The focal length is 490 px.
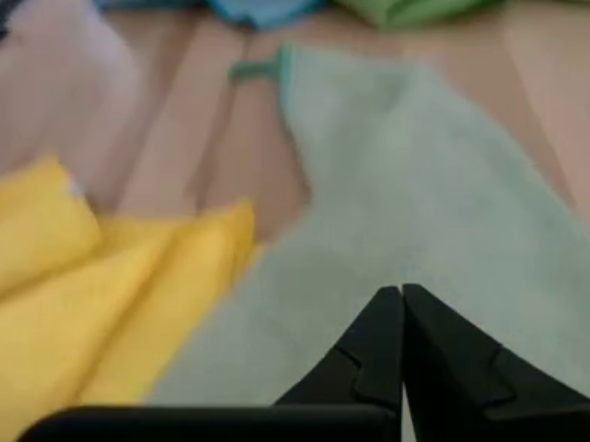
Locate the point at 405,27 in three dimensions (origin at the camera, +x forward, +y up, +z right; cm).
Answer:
(36.5, 14.7, 8.4)

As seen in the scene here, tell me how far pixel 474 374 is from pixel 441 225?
132mm

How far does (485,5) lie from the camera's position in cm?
37.3

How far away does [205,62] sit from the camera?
36.6 centimetres

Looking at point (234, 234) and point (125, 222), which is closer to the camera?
point (234, 234)

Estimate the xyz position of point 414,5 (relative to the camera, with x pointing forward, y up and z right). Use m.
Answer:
(0.360, 0.163, 0.090)

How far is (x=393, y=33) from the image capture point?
36.1cm

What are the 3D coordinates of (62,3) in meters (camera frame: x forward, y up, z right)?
(0.474, 0.200, -0.212)

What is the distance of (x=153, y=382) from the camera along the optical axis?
0.174m

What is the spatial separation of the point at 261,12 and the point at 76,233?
24.6cm

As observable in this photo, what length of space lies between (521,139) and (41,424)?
0.905 ft

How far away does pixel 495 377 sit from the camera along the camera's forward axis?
6.2 centimetres

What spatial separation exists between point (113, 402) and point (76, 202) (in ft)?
0.360

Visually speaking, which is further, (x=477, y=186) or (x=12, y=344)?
(x=477, y=186)

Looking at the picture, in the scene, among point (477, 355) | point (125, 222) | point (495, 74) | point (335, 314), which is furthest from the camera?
point (495, 74)

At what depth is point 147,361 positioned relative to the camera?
0.186 m

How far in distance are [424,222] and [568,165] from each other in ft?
0.379

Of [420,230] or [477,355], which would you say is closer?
[477,355]

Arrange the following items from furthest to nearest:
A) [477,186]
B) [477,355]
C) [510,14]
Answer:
[510,14] > [477,186] > [477,355]

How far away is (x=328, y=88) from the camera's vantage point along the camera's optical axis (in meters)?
0.296

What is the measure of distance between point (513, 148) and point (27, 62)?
365 millimetres

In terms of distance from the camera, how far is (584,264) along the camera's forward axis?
190 millimetres

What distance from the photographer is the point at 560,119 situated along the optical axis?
270 millimetres
